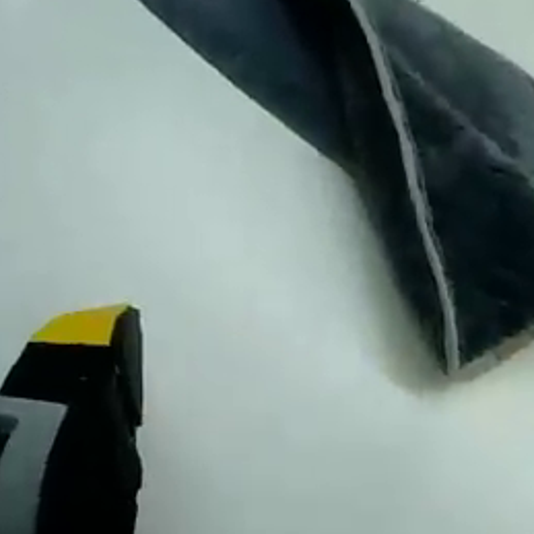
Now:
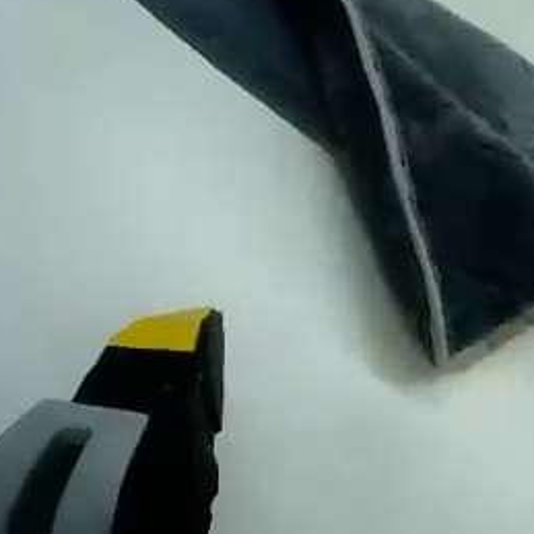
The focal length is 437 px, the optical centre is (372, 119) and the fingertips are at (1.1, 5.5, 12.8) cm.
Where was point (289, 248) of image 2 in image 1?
[309, 264]
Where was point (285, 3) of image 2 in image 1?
[304, 23]
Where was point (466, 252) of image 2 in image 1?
[479, 269]
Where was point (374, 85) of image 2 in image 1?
[393, 111]
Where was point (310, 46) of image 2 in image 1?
[329, 65]
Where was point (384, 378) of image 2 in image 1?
[399, 387]
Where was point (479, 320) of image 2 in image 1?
[491, 332]
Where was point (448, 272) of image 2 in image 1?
[462, 287]
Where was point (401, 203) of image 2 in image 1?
[418, 224]
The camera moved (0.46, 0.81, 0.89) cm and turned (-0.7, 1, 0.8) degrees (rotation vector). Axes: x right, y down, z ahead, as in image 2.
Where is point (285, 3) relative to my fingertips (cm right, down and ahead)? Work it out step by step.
Same point in image 1: (304, 23)
Lens distortion: too large to triangulate
Depth by eye ≈ 26.5 cm
Right of the camera ≈ -5.5 cm
Down from the camera ≈ -7.3 cm
Offset = (right, down, depth) - fingertips = (-5.5, -7.3, 26.5) - (1.1, 5.5, 12.8) = (-6.6, -12.8, 13.7) cm
Between the fingers? no
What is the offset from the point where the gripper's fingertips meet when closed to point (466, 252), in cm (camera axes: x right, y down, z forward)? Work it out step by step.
Same point in image 1: (479, 269)
Lens distortion: too large to triangulate
Depth by eye ≈ 18.0 cm
Right of the camera ≈ 4.1 cm
Down from the camera ≈ 5.8 cm
Offset = (right, down, depth) - fingertips = (4.1, 5.8, 18.0) - (1.1, 5.5, 12.8) = (3.0, 0.3, 5.2) cm
Between the fingers? no
